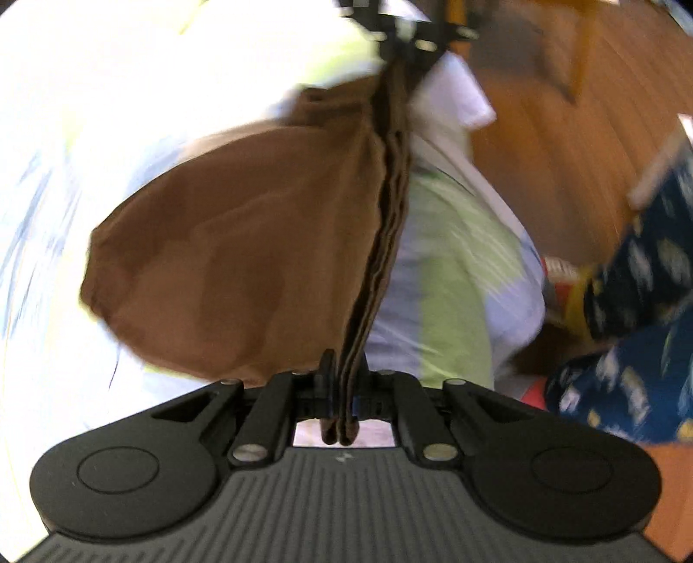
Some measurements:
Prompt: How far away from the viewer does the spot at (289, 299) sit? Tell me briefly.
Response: From the lens, the spot at (289, 299) is about 0.205 metres away.

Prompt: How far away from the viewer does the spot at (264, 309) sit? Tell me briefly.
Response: From the lens, the spot at (264, 309) is about 0.210 metres away.

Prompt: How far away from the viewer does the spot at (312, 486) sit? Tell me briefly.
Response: From the lens, the spot at (312, 486) is about 0.054 metres away.

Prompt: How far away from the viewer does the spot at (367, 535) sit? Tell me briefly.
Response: From the lens, the spot at (367, 535) is about 0.041 metres away.

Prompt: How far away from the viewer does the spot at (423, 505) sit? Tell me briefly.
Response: From the lens, the spot at (423, 505) is about 0.048 metres away.

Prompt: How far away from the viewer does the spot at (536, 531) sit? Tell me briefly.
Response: From the lens, the spot at (536, 531) is about 0.036 metres away.

